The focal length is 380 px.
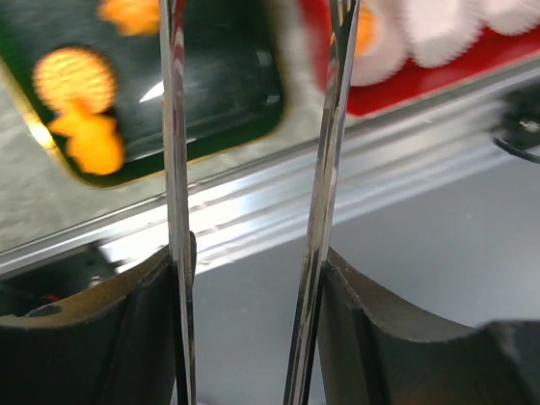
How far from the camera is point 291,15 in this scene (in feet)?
0.916

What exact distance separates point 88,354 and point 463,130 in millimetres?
385

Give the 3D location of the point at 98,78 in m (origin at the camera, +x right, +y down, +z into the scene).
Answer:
(-0.119, -0.086, 0.260)

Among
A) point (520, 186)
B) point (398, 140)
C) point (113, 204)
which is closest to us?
point (113, 204)

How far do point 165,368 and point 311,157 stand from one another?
0.864 ft

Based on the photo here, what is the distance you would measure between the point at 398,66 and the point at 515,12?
111 millimetres

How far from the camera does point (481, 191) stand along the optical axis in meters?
0.411

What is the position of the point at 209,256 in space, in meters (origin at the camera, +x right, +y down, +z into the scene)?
(-0.061, 0.054, 0.380)

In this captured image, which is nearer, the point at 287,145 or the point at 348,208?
the point at 287,145

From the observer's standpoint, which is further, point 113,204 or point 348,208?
point 348,208

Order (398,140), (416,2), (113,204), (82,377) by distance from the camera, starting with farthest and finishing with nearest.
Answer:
(398,140) → (113,204) → (416,2) → (82,377)

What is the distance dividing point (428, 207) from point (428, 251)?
6.4cm

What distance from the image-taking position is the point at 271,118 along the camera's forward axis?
30.6cm

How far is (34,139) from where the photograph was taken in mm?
289

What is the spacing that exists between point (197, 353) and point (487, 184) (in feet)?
1.256

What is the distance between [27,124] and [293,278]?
29.0 cm

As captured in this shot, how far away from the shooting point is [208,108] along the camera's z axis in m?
0.301

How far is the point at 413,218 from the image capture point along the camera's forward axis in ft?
1.347

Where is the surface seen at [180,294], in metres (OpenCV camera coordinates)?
(-0.029, 0.030, 0.123)

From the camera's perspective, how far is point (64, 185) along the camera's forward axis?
0.313 meters

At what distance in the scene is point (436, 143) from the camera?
36.6 cm

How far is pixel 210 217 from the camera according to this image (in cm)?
35.9

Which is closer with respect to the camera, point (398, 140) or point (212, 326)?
point (398, 140)
